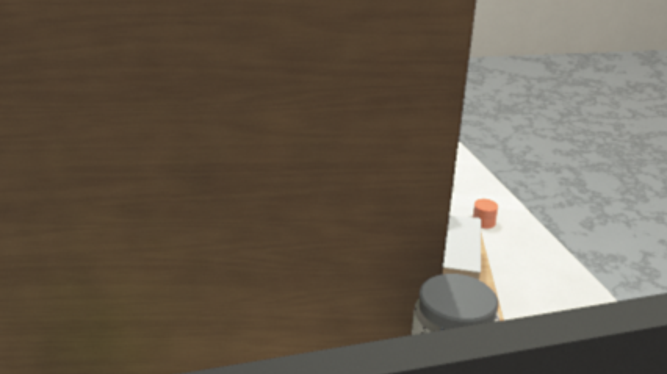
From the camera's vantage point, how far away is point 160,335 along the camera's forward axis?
2.811 ft

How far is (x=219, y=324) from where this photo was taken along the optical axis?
2.817ft

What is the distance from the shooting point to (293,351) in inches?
34.83

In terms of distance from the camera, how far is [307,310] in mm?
862

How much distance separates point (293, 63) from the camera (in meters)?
0.735

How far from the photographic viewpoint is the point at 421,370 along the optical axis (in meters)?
0.387

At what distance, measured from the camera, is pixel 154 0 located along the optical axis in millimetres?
693

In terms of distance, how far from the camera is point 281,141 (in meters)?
0.769
